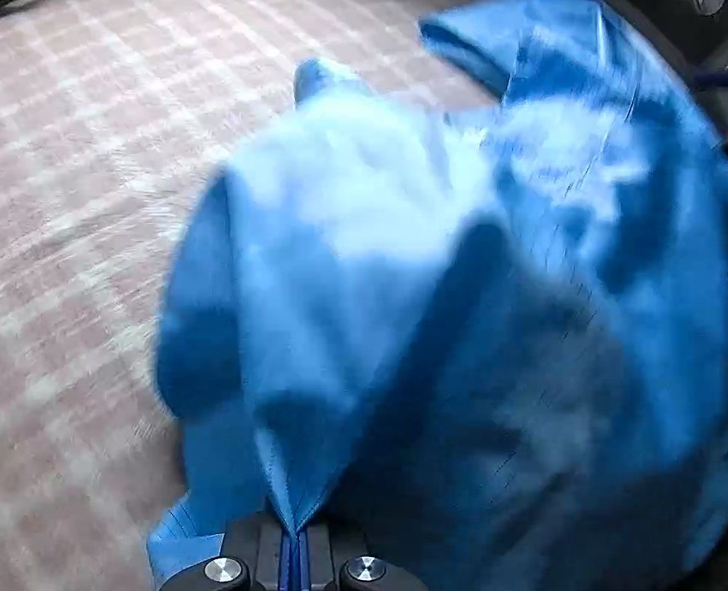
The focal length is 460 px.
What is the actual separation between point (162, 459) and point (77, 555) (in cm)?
5.3

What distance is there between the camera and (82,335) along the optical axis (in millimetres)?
160

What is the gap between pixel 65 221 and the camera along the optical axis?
7.00 inches

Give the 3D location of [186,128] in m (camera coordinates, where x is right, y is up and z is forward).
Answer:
(-0.092, 0.093, 0.222)

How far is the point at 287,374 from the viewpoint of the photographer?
91mm

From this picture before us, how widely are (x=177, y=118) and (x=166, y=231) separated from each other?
0.077m

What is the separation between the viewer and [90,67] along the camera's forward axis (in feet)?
0.729

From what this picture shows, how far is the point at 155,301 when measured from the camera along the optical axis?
178 mm

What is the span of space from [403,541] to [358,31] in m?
0.346

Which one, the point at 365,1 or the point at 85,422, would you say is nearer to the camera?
the point at 85,422

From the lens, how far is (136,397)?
0.159 metres

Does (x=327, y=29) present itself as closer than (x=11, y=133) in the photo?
No

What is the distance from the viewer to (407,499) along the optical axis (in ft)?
0.349

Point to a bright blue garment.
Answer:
(465,301)

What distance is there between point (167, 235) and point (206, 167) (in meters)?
0.045

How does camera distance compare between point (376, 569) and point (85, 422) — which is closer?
point (376, 569)

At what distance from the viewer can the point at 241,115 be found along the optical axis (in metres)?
0.237

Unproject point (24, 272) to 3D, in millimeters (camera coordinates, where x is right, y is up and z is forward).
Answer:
(-149, 15, 161)
